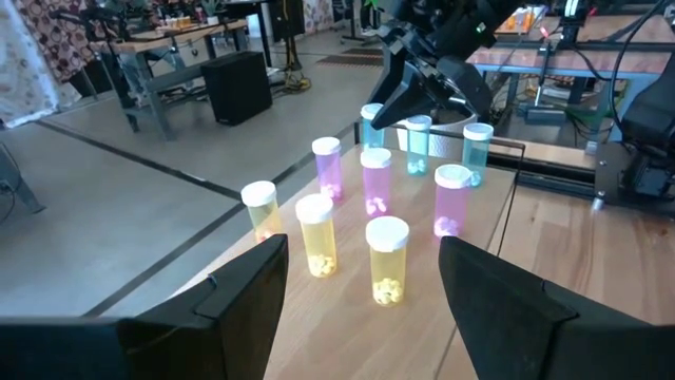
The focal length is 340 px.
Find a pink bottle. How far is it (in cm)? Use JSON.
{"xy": [375, 157], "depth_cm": 29.9}
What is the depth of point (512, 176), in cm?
36.4
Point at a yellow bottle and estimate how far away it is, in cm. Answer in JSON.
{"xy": [312, 206], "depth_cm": 24.3}
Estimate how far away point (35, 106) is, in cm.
407.9
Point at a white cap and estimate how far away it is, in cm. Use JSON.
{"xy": [387, 230], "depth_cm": 21.5}
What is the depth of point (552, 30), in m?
1.460
